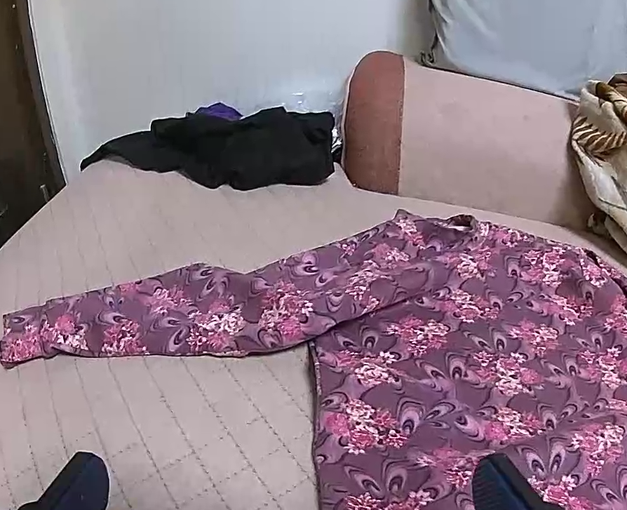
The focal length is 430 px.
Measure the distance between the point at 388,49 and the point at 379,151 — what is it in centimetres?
33.2

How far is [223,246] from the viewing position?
0.607 metres

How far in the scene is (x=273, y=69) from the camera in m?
1.005

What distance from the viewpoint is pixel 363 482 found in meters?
0.313

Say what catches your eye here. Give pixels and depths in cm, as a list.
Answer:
- pink quilted mattress (169, 461): 32.5 cm

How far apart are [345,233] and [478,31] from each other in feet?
1.850

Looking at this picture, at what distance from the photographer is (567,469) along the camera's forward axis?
31.3cm

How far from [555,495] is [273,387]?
0.950 ft

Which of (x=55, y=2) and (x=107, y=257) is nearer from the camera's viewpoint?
(x=107, y=257)

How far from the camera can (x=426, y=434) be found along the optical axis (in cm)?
35.6

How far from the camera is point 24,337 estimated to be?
42.2cm

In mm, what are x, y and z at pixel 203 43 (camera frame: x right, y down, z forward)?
(-272, -556, 996)

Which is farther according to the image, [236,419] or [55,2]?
[55,2]

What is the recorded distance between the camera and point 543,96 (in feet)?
2.516

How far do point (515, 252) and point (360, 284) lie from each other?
26.5 cm

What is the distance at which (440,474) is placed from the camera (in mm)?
315

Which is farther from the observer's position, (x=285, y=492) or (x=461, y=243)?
(x=461, y=243)

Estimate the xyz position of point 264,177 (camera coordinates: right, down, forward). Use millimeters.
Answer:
(-84, -138, 753)
